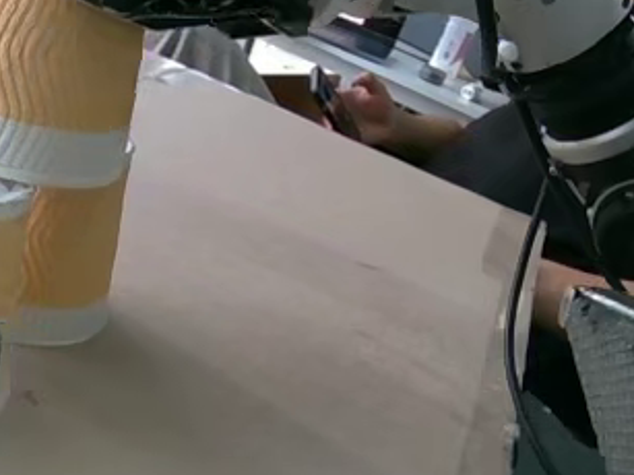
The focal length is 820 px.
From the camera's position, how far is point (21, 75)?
0.837 feet

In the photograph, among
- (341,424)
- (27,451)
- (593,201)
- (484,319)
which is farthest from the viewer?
(484,319)

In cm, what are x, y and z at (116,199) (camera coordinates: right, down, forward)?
(-7.7, -1.5, 30.9)

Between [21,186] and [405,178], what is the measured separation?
0.52 meters

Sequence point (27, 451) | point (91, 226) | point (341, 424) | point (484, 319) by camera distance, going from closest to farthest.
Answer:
point (27, 451), point (91, 226), point (341, 424), point (484, 319)

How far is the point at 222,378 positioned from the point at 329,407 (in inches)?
1.94

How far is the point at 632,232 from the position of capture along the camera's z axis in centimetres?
40.0

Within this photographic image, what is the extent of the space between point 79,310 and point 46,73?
9.9 centimetres

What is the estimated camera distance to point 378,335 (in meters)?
0.44

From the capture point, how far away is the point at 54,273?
297mm

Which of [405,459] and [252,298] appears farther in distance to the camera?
[252,298]

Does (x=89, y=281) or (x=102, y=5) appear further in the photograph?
(x=89, y=281)

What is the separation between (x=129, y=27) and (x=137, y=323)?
0.449 feet

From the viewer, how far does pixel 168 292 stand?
0.39 metres

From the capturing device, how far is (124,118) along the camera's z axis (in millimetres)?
289

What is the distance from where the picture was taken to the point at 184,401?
31.7 centimetres

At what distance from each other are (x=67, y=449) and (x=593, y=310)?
20.9 cm

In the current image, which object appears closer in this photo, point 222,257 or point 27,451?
point 27,451

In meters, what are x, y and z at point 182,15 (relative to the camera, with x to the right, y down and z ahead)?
(-0.045, -0.074, 0.275)

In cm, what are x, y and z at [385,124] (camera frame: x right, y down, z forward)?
(9.4, -15.8, 119.1)

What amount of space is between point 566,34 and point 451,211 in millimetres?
350

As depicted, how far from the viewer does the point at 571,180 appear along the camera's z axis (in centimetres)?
42.4

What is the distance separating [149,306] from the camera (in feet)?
1.22
